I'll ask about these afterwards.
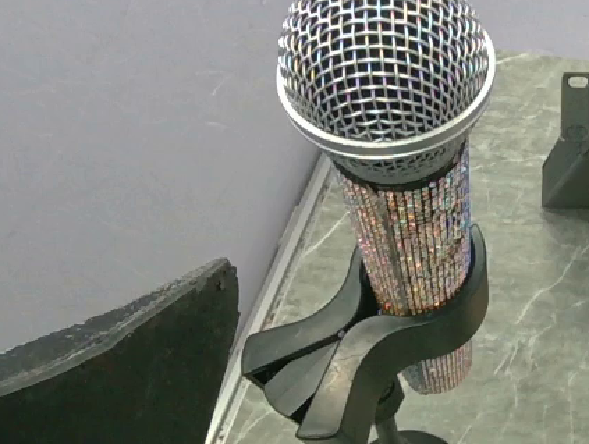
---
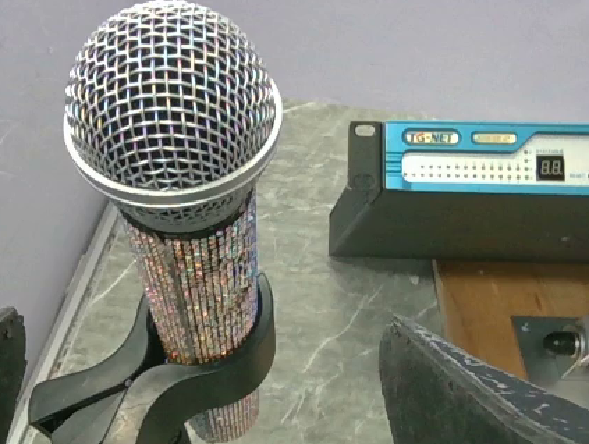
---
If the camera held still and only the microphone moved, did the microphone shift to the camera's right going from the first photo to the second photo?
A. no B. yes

A.

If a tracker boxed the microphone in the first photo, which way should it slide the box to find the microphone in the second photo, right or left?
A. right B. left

B.

